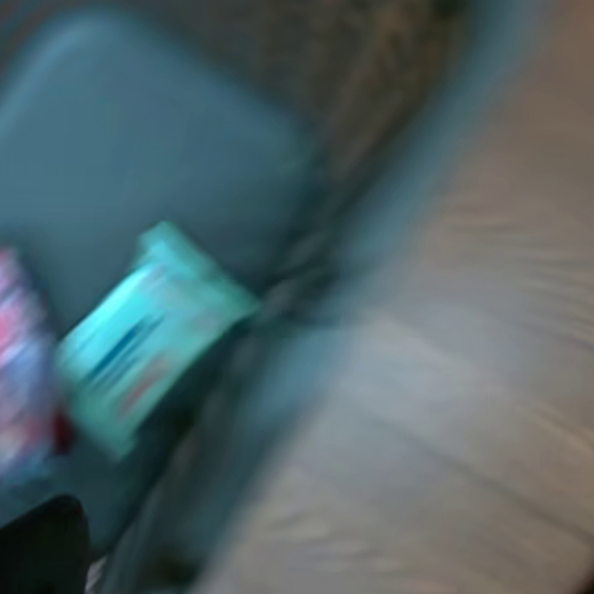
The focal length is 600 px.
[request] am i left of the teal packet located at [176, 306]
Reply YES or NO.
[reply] NO
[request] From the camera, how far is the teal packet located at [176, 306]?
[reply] 15.6 inches
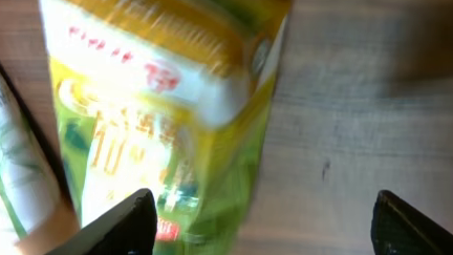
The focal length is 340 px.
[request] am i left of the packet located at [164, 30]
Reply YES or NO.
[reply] NO
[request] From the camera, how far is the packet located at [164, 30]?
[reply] 3.3 inches
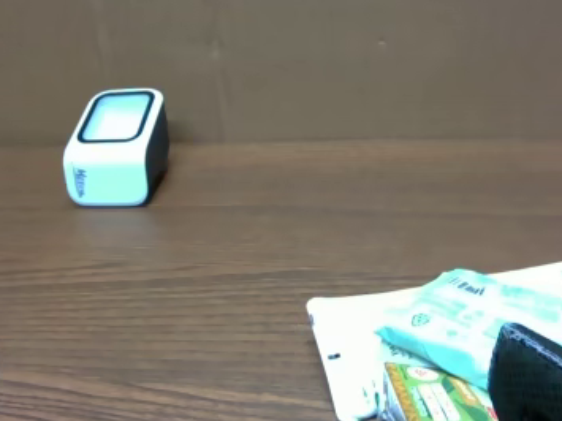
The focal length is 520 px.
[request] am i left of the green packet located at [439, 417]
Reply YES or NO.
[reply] YES
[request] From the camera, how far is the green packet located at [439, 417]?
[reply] 8.8 inches
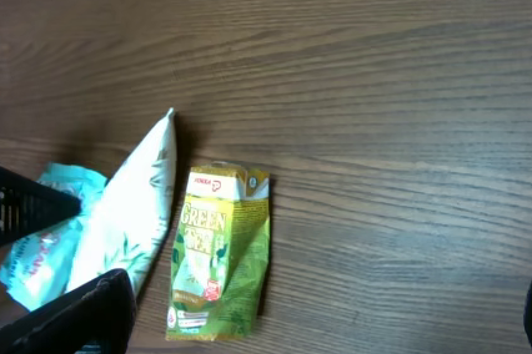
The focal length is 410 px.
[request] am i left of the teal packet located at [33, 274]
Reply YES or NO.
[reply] NO
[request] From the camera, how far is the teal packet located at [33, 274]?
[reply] 14.1 inches
